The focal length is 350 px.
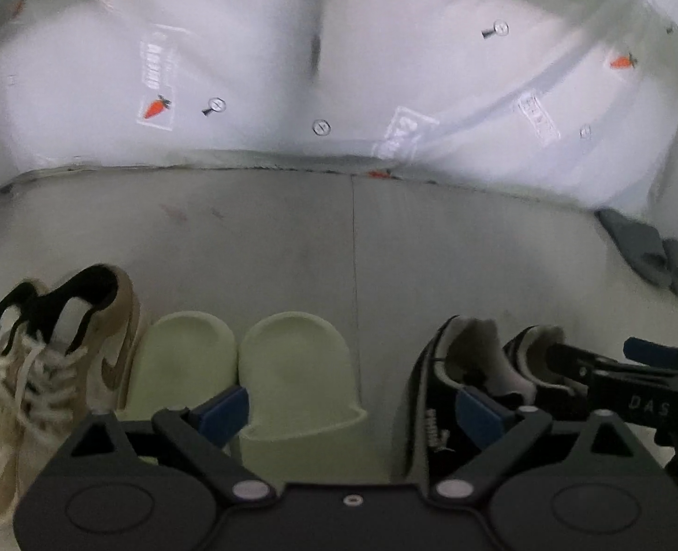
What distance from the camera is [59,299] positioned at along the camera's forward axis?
24.9 centimetres

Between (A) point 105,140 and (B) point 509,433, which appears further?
(A) point 105,140

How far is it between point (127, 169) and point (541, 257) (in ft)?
2.672

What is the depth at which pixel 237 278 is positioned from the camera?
40.4 cm

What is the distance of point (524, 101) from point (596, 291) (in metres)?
0.377

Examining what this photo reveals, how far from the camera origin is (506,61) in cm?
48.3

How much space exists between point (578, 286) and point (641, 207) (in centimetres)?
50.4

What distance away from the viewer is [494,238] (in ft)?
1.762

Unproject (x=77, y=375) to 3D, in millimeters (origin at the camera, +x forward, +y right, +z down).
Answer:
(200, -200, 70)

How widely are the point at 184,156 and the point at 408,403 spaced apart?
1.972ft

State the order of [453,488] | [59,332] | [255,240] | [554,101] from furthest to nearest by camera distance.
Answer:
[554,101], [255,240], [59,332], [453,488]

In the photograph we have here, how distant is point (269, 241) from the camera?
46.2 centimetres

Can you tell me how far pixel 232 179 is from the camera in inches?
23.02

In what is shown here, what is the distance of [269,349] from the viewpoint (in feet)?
1.004

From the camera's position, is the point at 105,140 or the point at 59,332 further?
the point at 105,140

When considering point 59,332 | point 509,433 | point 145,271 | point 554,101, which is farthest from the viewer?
point 554,101

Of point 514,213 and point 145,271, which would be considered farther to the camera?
point 514,213

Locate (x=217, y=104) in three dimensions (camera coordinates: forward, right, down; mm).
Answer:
(545, -219, -311)

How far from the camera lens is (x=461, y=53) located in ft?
1.584

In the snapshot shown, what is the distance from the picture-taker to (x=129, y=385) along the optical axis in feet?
0.850

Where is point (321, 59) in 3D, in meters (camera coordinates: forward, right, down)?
(0.501, -0.033, -0.365)

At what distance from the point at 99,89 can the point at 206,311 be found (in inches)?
21.00

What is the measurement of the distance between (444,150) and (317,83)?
0.272m
